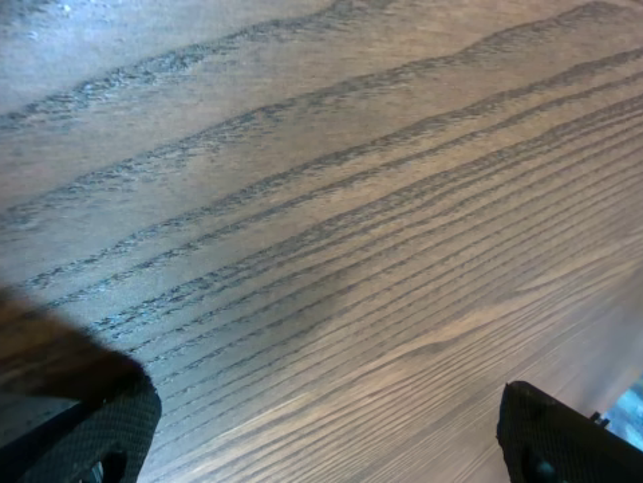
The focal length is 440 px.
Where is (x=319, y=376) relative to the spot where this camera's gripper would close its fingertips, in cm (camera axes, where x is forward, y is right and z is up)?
(4.3, -0.1, -0.9)

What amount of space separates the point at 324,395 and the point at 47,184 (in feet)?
0.352

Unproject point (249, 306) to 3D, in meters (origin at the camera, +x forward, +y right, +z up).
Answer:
(0.105, -0.017, -0.016)

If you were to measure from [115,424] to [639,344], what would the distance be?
0.683m

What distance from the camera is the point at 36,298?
74mm

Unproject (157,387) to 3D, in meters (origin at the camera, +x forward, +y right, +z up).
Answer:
(0.099, -0.037, -0.033)

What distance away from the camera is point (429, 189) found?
5.01 inches

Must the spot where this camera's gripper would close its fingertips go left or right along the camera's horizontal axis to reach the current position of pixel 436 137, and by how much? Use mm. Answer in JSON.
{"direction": "right", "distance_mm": 31}

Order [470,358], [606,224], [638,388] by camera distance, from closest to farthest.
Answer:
[470,358] < [606,224] < [638,388]

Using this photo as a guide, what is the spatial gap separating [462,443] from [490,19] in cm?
25.0

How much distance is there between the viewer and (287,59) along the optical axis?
82 mm

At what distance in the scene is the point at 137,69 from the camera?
0.067 m

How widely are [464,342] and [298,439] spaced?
0.300 feet

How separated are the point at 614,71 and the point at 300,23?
14.6 centimetres

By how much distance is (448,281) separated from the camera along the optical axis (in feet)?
0.526

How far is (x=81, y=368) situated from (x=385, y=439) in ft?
0.482

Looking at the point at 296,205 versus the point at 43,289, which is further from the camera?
the point at 296,205

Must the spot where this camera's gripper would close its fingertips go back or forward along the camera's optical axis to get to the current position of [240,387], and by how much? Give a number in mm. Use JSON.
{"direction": "forward", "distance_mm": 22}

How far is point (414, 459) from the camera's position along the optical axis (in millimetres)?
231

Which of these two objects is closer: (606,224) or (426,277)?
(426,277)

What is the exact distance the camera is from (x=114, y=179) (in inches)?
2.86

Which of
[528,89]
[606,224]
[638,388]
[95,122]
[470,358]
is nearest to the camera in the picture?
[95,122]

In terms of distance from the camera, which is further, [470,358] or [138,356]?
[470,358]

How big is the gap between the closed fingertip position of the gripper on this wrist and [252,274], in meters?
0.032

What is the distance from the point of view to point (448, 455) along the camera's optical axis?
26.6 cm

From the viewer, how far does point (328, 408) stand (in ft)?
0.495

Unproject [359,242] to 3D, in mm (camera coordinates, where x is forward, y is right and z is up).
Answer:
(119, 10, 0)
